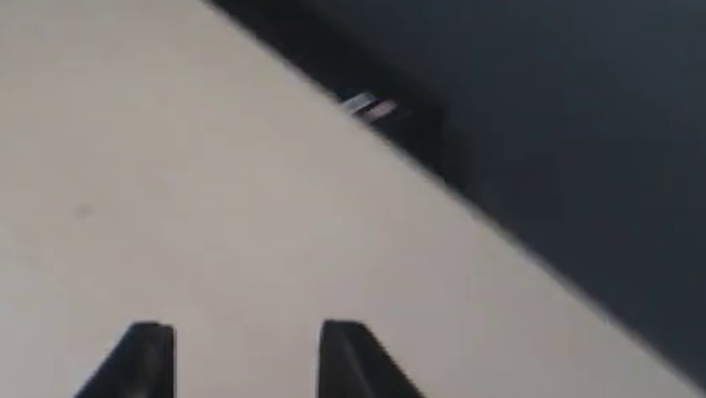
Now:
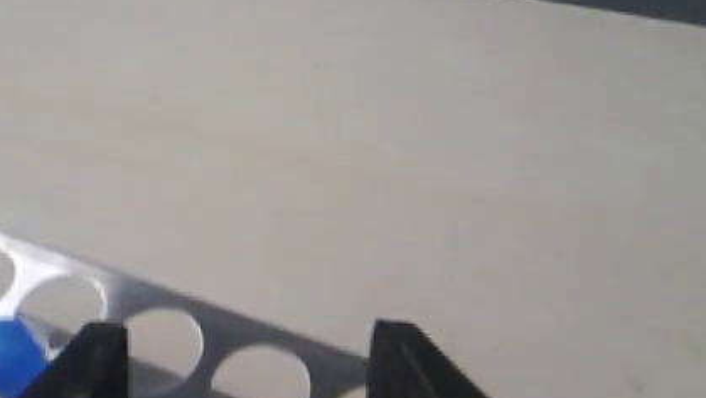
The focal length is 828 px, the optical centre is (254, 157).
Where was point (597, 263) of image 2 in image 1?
out of view
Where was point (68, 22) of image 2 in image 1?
[412, 349]
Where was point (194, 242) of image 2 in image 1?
out of view
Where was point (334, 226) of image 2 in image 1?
out of view
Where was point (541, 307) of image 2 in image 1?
out of view
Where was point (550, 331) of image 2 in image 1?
out of view
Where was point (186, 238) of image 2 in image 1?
out of view
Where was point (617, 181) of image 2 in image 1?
out of view
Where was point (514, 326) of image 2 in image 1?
out of view
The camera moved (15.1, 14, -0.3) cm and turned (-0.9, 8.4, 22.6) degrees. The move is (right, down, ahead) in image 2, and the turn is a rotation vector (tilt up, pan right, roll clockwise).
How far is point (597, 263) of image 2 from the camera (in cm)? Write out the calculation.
Same point in image 1: out of view, so can't triangulate
Estimated depth ≈ 30.2 cm
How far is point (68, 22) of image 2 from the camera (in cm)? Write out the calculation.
Same point in image 1: (412, 349)
Lens distortion: small
Corrected for the turn = (412, 349) rotated by (0.9, -8.4, -22.6) degrees = (349, 281)
Parallax in x = 349 − 68 = 281 px
Pixels from centre = 349 − 254 = 95 px
Depth = (focal length × move right − pixels from centre × move ahead) / parallax = (828 × 15.1 − 95 × (-0.3)) / 281 = (12502.8 − (-28.5)) / 281 = 12531.3 / 281 = 44.6 cm
